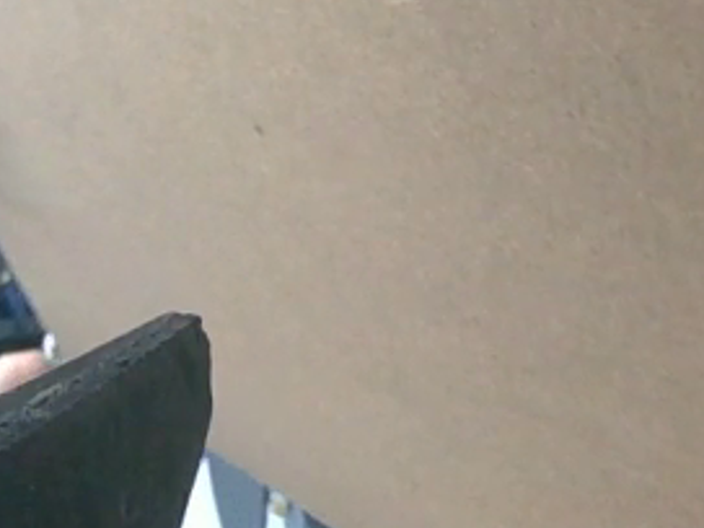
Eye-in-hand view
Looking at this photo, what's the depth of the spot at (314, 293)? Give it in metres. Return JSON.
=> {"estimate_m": 0.268}
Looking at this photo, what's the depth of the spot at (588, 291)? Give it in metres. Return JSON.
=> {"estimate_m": 0.189}
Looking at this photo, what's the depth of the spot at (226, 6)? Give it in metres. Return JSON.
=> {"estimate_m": 0.220}
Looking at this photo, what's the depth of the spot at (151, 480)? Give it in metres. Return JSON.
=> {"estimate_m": 0.136}
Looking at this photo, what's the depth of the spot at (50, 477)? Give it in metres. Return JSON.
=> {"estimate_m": 0.112}
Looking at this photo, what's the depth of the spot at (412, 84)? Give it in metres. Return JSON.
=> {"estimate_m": 0.194}
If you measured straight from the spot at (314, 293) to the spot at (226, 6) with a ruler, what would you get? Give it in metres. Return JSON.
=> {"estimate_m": 0.075}
